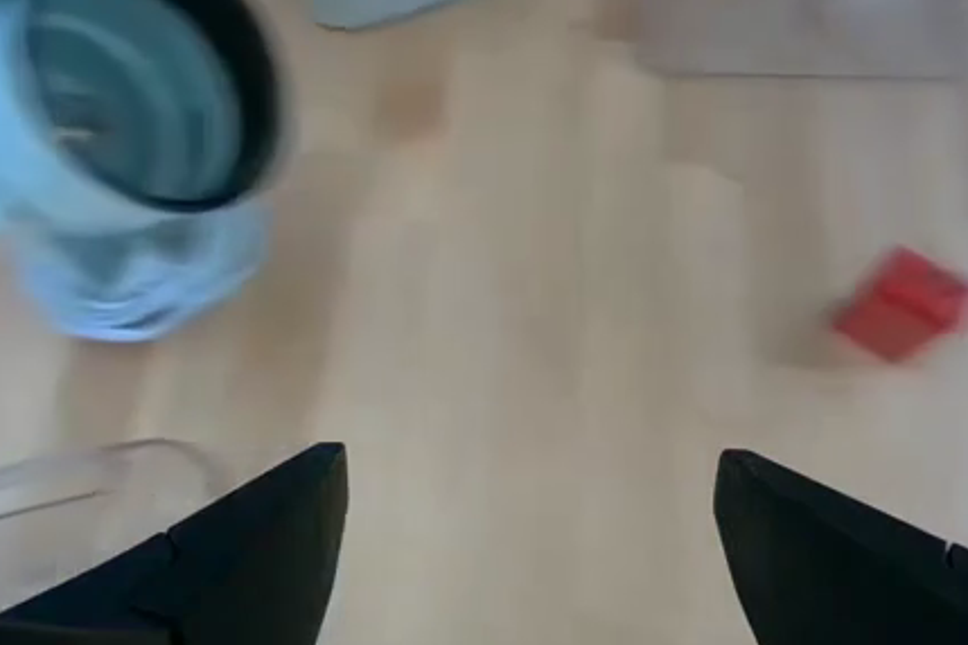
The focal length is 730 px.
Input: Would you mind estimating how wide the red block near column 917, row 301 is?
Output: 0.044 metres.
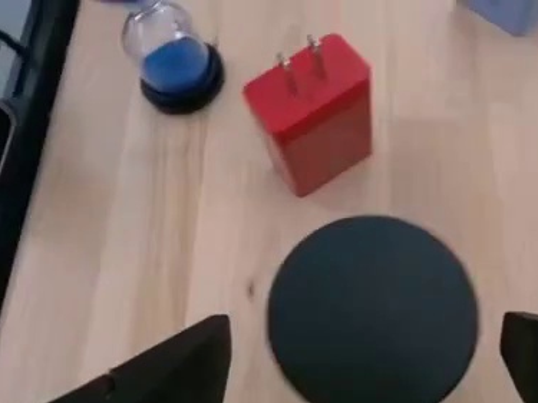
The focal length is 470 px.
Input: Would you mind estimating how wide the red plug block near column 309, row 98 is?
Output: 0.044 metres.
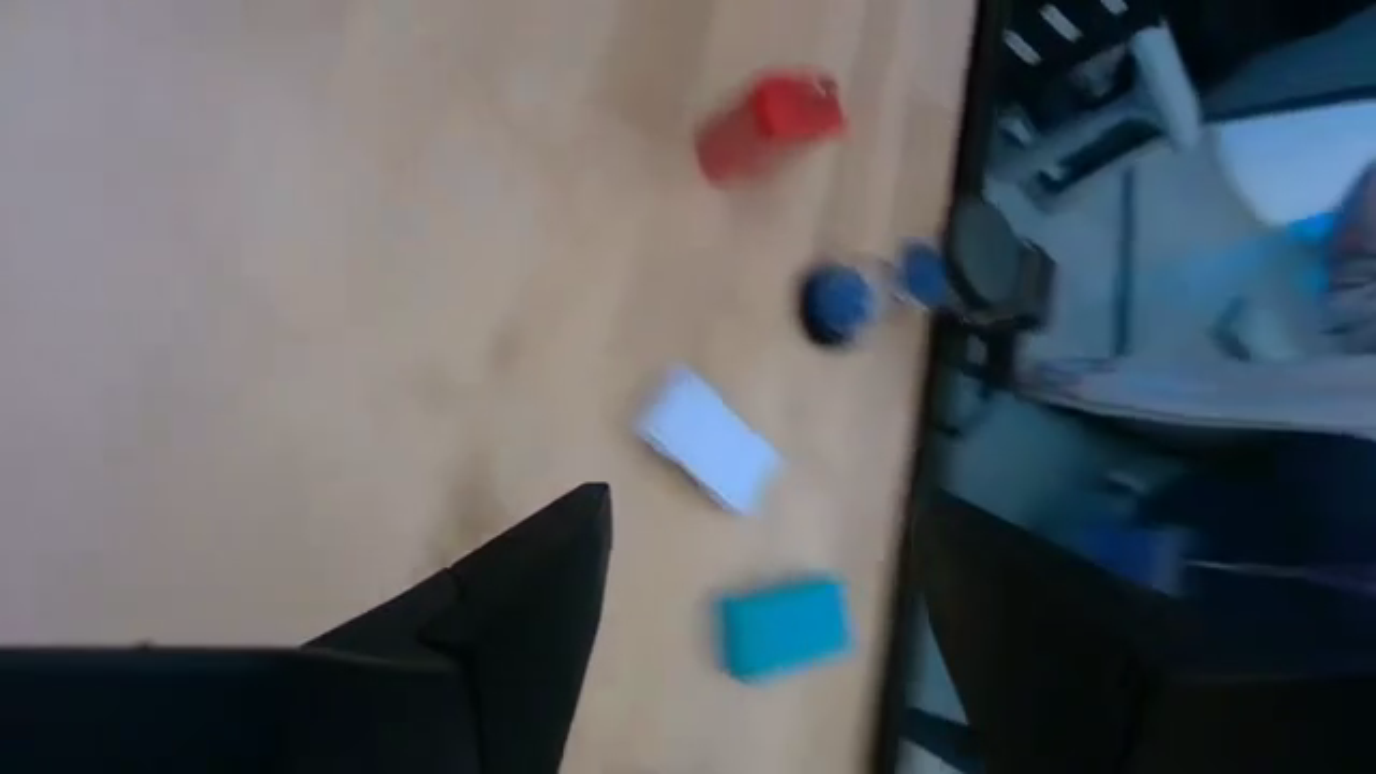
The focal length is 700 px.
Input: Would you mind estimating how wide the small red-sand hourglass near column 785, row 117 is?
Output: 0.036 metres.
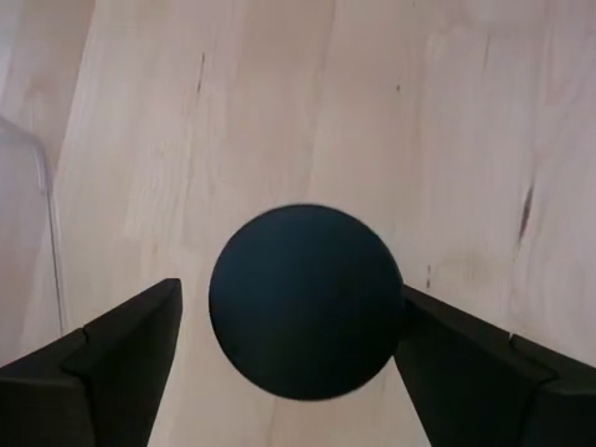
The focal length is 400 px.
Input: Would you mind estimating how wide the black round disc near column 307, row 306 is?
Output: 0.045 metres.
